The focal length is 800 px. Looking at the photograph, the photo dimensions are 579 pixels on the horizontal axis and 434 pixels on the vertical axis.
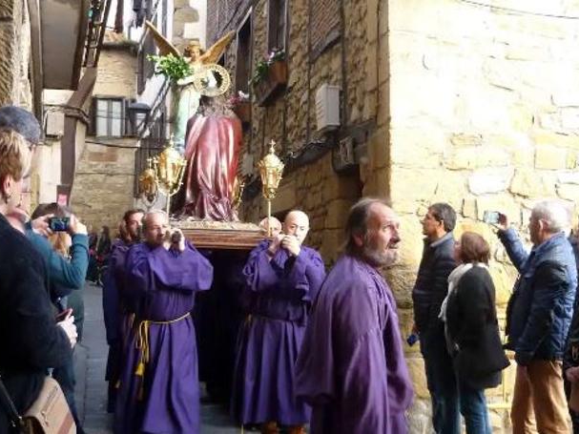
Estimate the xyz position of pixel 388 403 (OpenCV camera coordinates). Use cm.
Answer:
(36, 67, 289)

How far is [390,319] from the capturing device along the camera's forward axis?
3008 mm

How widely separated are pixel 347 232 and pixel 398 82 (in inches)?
128

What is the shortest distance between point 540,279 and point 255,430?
2418 millimetres

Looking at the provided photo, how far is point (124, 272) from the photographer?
16.8 feet

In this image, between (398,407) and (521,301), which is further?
(521,301)

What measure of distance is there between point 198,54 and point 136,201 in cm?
1739

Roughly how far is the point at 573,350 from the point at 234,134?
13.1 ft

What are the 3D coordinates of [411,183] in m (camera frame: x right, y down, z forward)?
(0.93, -0.25, 6.13)

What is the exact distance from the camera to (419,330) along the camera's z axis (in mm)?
5278

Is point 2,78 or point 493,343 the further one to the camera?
point 493,343

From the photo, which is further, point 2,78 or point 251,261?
point 251,261

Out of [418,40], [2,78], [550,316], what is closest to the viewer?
[2,78]

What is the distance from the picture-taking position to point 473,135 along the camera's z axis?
6294 mm

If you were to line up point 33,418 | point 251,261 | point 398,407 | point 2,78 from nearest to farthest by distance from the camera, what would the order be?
1. point 33,418
2. point 398,407
3. point 2,78
4. point 251,261

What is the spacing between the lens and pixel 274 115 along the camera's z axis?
1023 cm

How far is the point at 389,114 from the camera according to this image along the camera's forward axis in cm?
614

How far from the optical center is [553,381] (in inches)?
175

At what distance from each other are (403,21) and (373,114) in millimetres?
773

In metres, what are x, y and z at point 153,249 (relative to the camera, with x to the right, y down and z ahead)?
(-0.86, 0.20, 5.07)

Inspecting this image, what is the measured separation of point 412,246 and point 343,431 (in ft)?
11.1

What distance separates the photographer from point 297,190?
906 centimetres

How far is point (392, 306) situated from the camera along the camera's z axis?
10.0 ft
